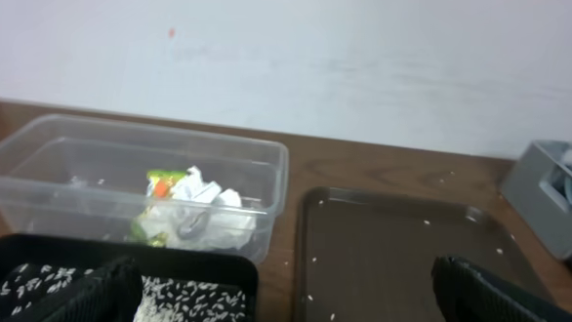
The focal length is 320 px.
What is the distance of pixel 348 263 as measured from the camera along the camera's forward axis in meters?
0.388

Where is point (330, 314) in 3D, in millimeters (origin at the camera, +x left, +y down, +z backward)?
(-47, 161, -332)

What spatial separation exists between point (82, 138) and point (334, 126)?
0.418m

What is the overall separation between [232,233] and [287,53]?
34.2cm

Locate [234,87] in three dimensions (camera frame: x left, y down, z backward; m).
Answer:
(0.094, -0.136, -0.583)

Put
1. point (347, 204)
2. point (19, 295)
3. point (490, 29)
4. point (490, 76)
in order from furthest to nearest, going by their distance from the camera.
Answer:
point (490, 76), point (490, 29), point (347, 204), point (19, 295)

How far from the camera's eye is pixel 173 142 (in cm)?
41.9

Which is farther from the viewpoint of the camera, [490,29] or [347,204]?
[490,29]

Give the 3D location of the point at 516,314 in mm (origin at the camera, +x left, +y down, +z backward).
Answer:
(-46, 30, -62)

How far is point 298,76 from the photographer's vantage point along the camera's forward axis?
22.31 inches

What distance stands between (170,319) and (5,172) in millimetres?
247

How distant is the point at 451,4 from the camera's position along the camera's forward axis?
1.625 ft

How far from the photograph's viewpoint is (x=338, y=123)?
2.019ft

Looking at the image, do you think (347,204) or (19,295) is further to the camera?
(347,204)

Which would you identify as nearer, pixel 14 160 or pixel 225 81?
pixel 14 160

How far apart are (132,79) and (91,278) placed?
1.926 feet

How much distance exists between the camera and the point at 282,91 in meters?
0.583

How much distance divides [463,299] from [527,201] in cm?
53.7

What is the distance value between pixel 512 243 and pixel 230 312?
0.396 metres

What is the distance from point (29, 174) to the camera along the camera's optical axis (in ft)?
1.252

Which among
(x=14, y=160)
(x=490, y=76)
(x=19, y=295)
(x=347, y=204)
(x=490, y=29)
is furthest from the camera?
(x=490, y=76)

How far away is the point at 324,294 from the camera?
0.351 metres

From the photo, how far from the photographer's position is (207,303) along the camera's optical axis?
32.5 centimetres
